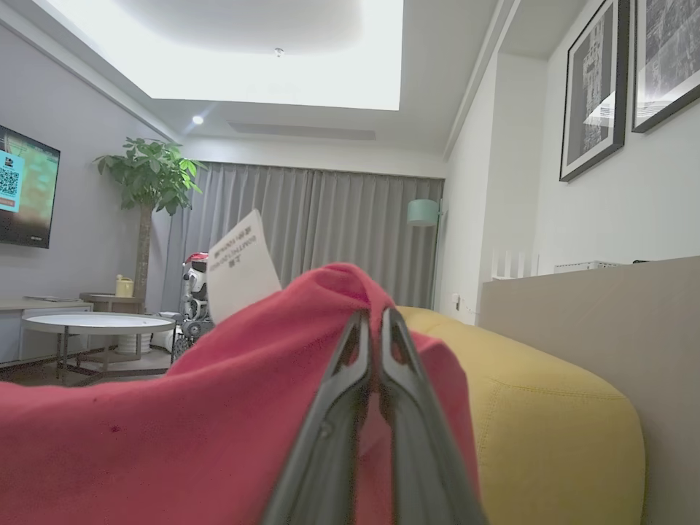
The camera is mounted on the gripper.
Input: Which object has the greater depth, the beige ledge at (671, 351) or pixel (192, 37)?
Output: Pixel (192, 37).
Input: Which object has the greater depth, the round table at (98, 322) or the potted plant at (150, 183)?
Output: The potted plant.
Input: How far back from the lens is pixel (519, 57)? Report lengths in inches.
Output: 82.6 in.
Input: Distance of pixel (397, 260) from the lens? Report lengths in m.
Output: 4.013 m.
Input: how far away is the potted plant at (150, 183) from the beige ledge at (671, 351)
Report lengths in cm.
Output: 385.0 cm.
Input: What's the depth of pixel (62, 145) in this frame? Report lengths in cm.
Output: 288.4 cm.
